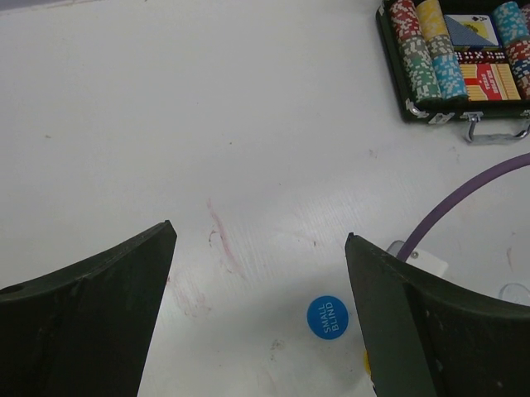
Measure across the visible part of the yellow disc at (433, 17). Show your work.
True span ≈ 3.4 cm
Edge pixels: (420, 22), (442, 15)
Apparent span = √((442 − 420)² + (22 − 15)²) = 23 px
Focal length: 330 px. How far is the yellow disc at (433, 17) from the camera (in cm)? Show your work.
Depth = focal length × true span / apparent span = 330 × 3.4 / 23 = 48.8 cm
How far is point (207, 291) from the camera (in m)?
0.379
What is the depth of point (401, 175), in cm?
45.8
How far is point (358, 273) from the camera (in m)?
0.129
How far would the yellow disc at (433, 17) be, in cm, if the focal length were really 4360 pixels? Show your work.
Depth = focal length × true span / apparent span = 4360 × 3.4 / 23 = 644.5 cm
